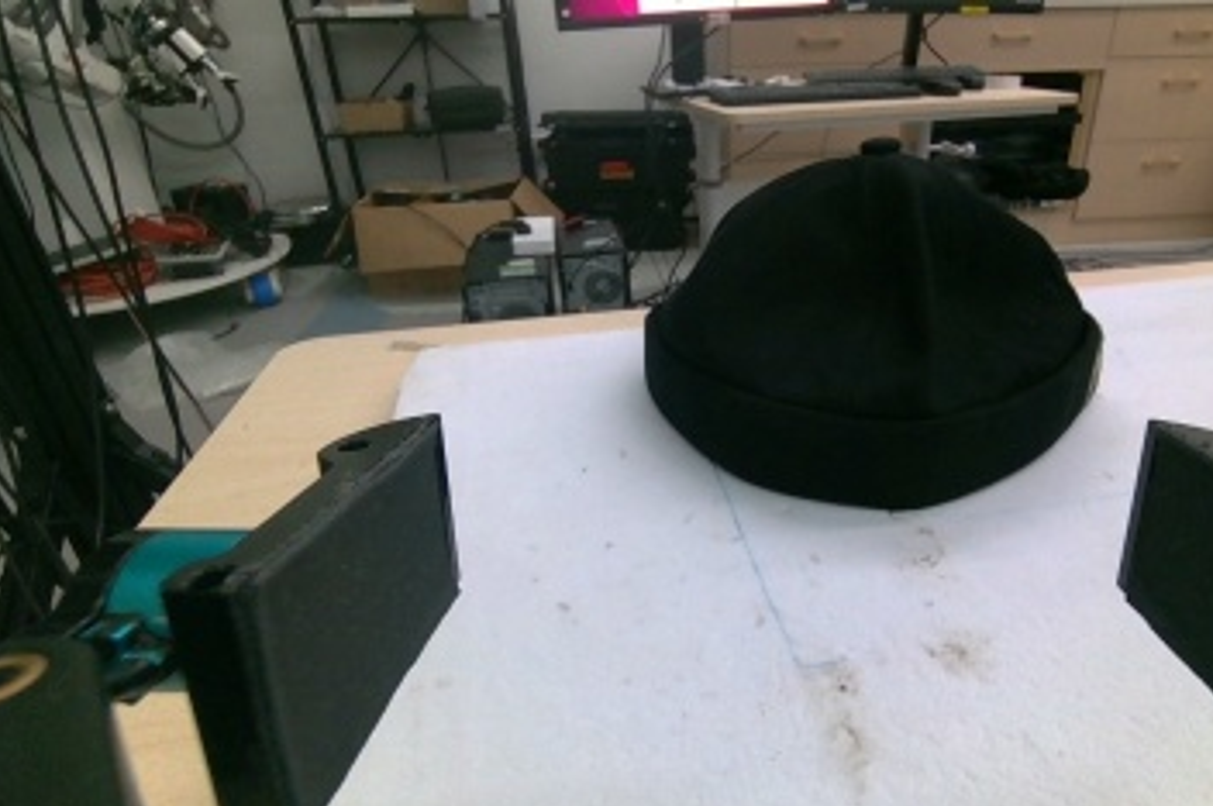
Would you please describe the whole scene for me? A black brimless hat rests on a table covered with a stained white cloth, with the dark jaws of a gripper at either side of the view. Behind the table is a cluttered room with shelving, an open cardboard box, dark equipment on the floor, and a desk with a keyboard and a monitor. Cables and machinery can be seen on the left.
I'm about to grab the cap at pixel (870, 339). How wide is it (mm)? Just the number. 152
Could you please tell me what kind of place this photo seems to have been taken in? A cluttered lab or workshop.
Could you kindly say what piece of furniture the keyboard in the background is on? The keyboard is on a light wooden desk.
